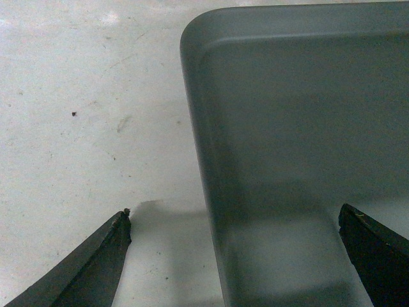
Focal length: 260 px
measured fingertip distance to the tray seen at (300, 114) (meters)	0.072
